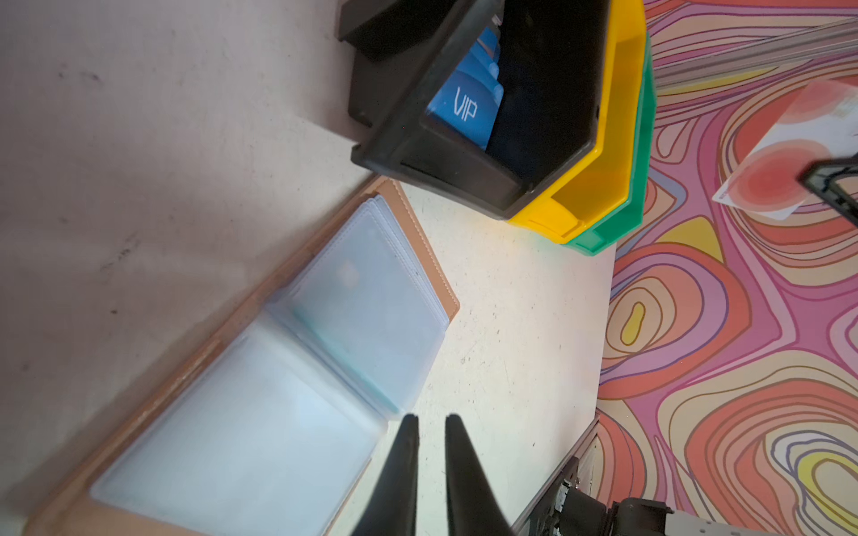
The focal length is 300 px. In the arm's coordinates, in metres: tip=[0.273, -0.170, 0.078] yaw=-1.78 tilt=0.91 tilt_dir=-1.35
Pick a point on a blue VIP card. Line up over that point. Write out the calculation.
Blue VIP card: pixel (464, 108)
Spot straight below the gripper: (326, 374)
Gap right in the image ≈ 0.087 m
Gap up in the image ≈ 0.123 m
Image right, in the arm's axes = (cos(yaw), sin(yaw)) = (cos(-1.78), sin(-1.78)) = (-0.208, -0.978)
Image up, in the arm's axes = (-sin(yaw), cos(yaw)) = (0.978, -0.208)
Move = gap right * image right + gap up * image up = 0.087 * (-0.208, -0.978) + 0.123 * (0.978, -0.208) = (0.102, -0.111) m
Target = tip + move = (0.273, -0.170) + (0.102, -0.111) = (0.375, -0.281) m
Distance to move = sqrt(0.102^2 + (-0.111)^2) = 0.151 m
Lined up to begin with (within 0.02 m)? 0.151 >= 0.02, so no
